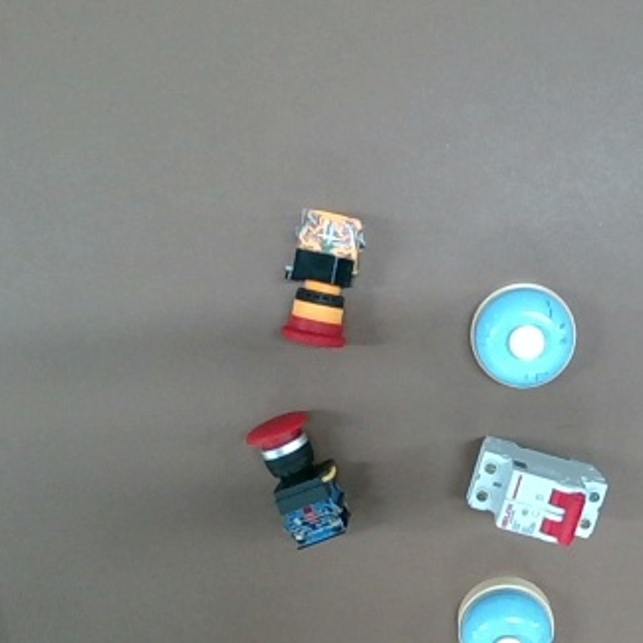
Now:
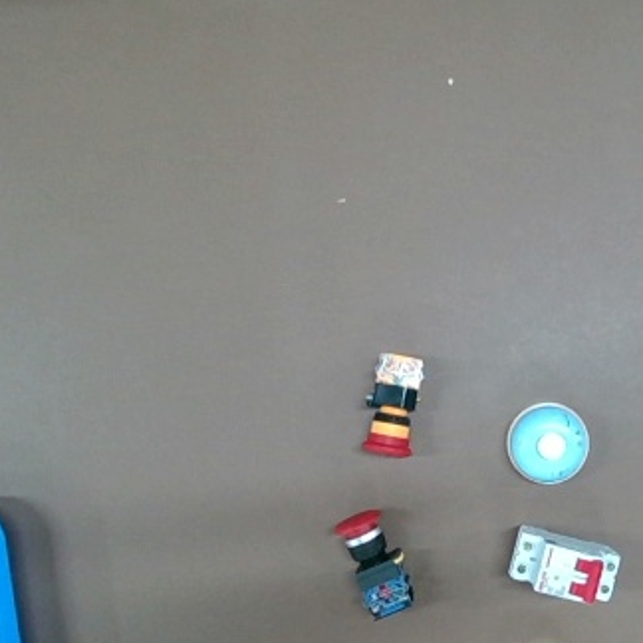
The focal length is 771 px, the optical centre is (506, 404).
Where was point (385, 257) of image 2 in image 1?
[313, 72]
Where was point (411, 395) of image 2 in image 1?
[345, 268]
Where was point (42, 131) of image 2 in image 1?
out of view
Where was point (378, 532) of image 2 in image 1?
[303, 442]
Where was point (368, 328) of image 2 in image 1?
[289, 171]
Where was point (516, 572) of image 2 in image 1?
[476, 499]
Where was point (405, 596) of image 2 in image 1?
[337, 521]
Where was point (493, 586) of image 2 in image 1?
[446, 509]
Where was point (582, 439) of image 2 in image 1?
[567, 334]
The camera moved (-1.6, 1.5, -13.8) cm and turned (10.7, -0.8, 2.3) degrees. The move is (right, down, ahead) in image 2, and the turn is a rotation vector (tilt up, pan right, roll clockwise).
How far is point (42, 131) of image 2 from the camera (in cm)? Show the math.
Match in image 1: out of view, so can't triangulate
Depth by eye ≈ 59.6 cm
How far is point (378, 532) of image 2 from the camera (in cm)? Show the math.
Match in image 1: (303, 442)
Lens distortion: small
With the camera's turn undone = (303, 442) rotated by (-10.7, 0.8, -2.3) degrees = (314, 597)
Shift in y = 597 - 532 = 65 px
Pixels from centre = 597 - 404 = 193 px
Depth = (focal length × move down - pixels from centre × move ahead) / shift = (771 × 1.5 - 193 × (-13.8)) / 65 = (1156.5 - (-2663.4)) / 65 = 3819.9 / 65 = 58.8 cm
